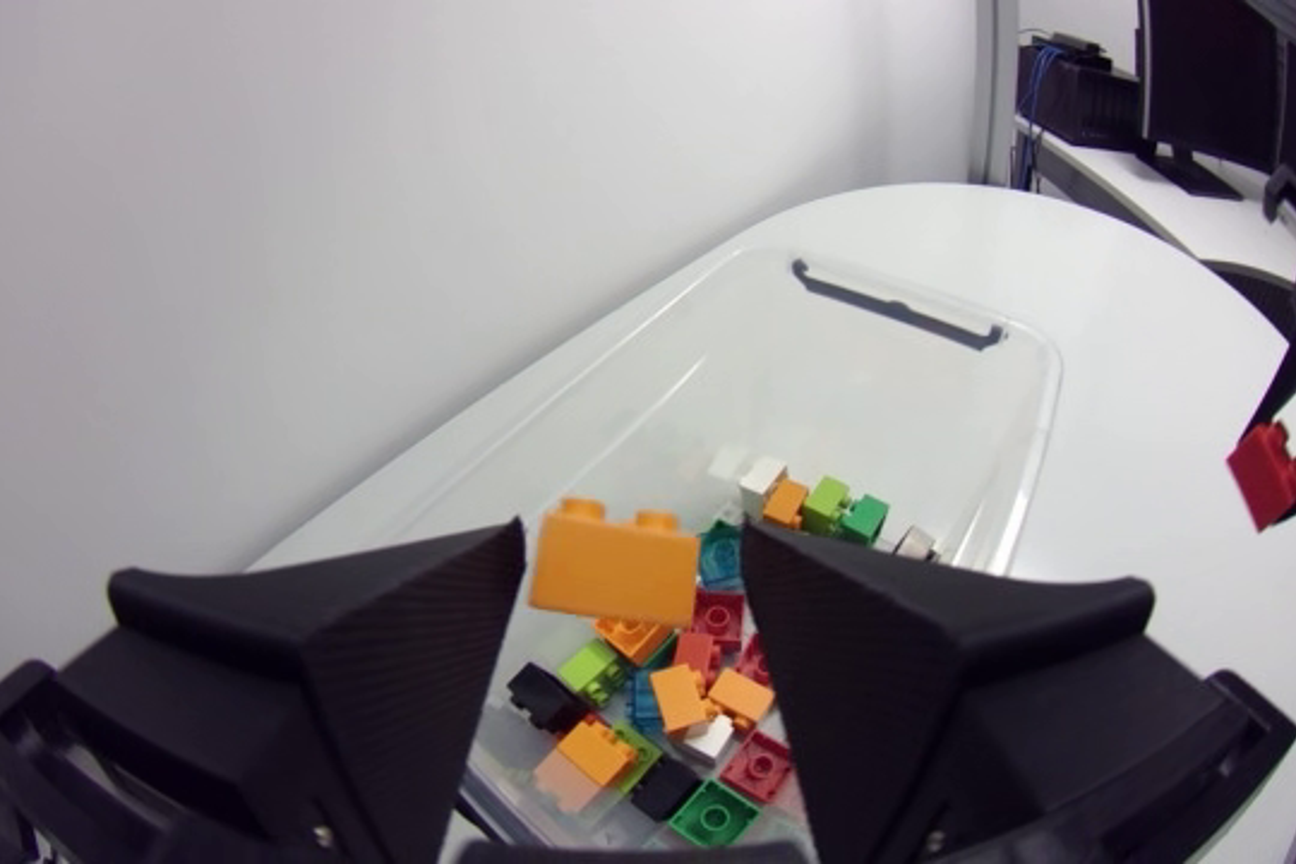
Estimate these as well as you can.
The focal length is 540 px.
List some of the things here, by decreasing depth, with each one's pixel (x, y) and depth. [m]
- white toy brick: [759, 481]; 0.352 m
- green toy brick: [826, 502]; 0.323 m
- blue toy brick: [718, 560]; 0.313 m
- green toy brick: [862, 524]; 0.307 m
- clear plastic bin: [930, 404]; 0.272 m
- green toy brick: [596, 670]; 0.270 m
- green toy brick: [714, 814]; 0.194 m

